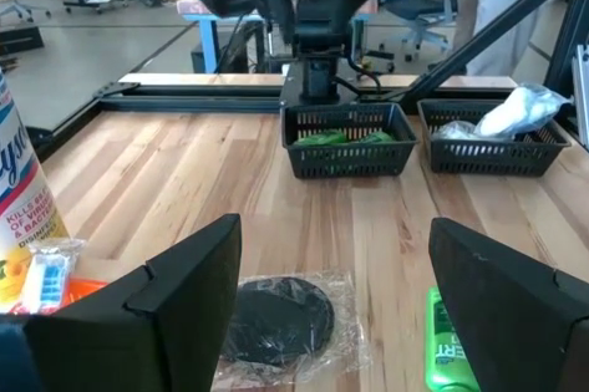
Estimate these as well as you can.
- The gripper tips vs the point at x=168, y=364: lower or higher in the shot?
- In the shot, the gripper tips appear higher than the point at x=168, y=364.
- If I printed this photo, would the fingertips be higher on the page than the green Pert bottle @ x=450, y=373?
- Yes.
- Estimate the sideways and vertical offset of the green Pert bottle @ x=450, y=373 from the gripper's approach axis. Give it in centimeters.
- Go 8.6 cm right and 15.7 cm down.
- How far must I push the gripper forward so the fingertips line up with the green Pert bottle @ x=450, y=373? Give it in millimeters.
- 103 mm along the approach axis.
